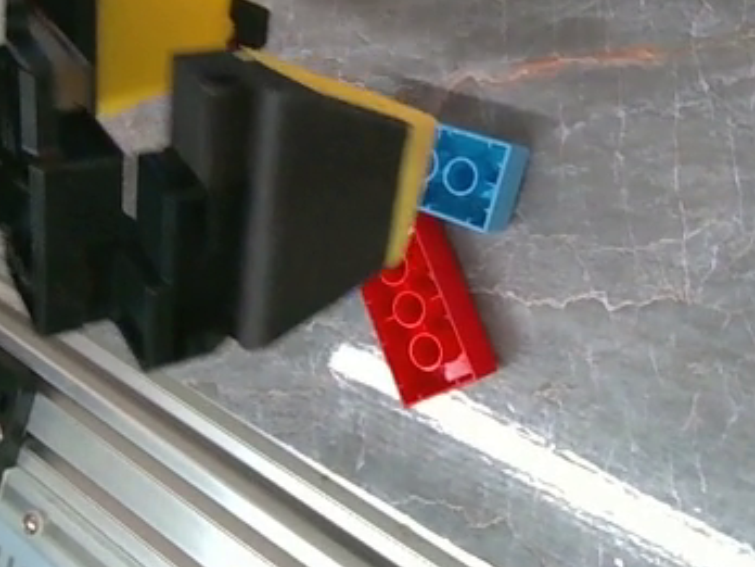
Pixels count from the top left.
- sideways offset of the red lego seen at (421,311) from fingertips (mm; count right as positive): 11
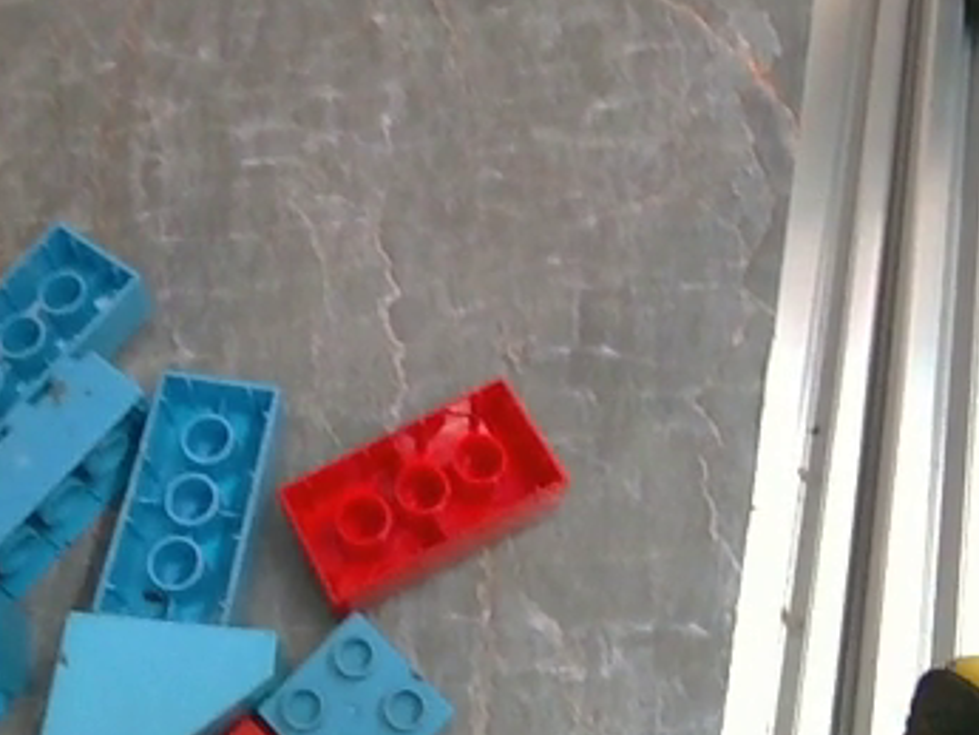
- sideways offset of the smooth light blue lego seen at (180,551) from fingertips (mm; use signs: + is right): -45
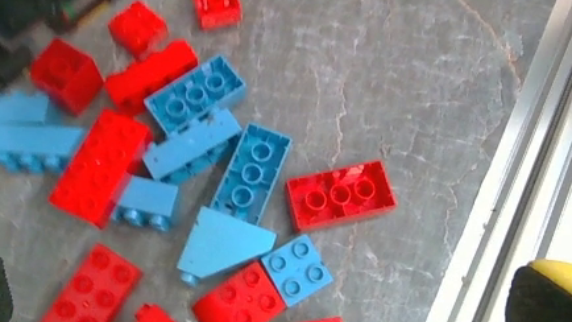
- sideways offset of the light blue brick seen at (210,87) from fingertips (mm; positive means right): -34
